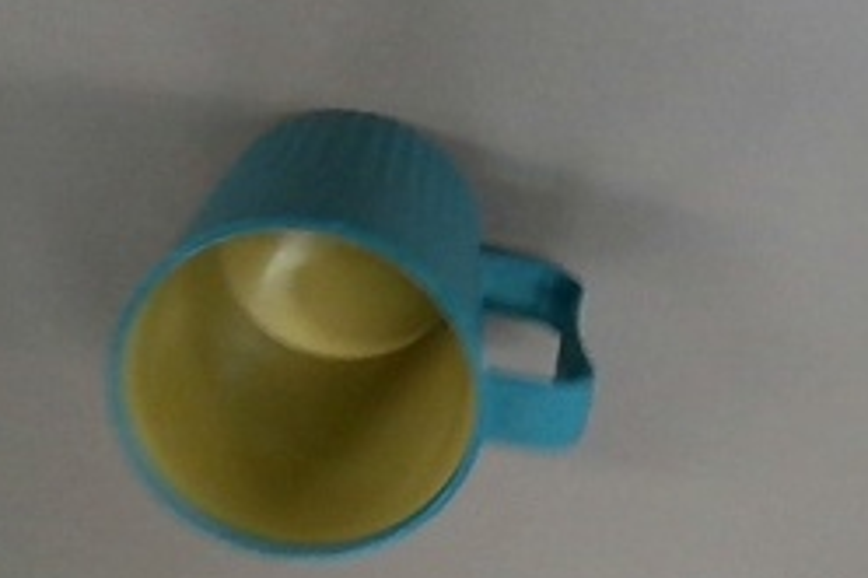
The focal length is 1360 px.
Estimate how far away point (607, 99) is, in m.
0.363
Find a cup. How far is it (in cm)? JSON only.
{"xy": [309, 401], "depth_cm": 36.6}
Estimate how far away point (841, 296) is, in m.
0.375
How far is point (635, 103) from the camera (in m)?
0.362
